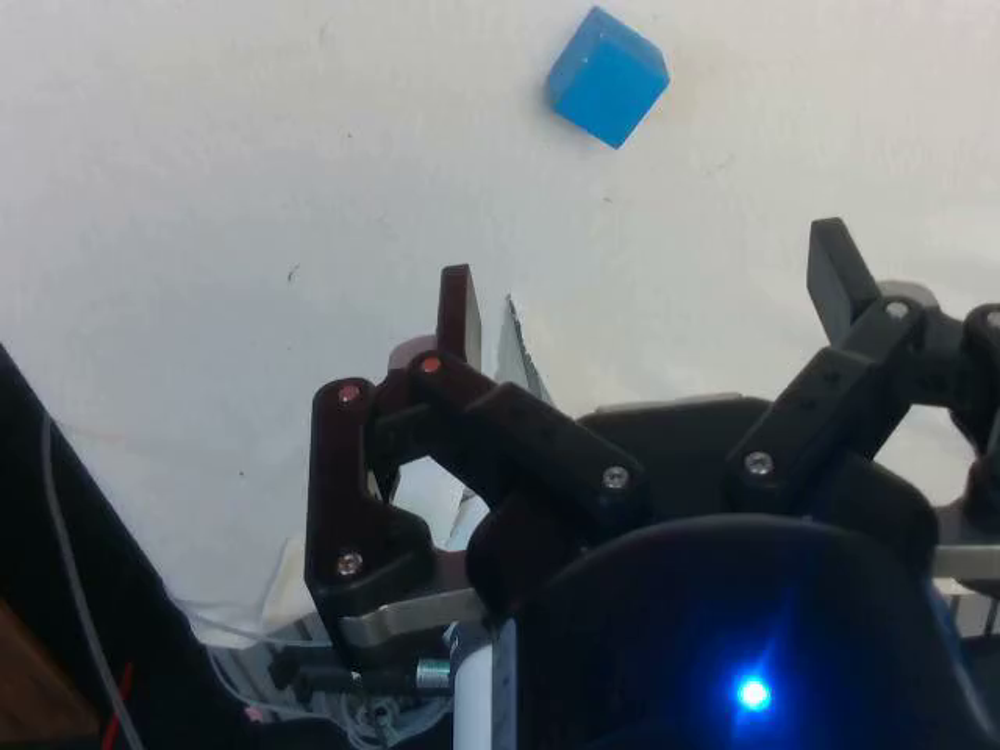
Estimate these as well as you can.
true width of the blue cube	6 centimetres.
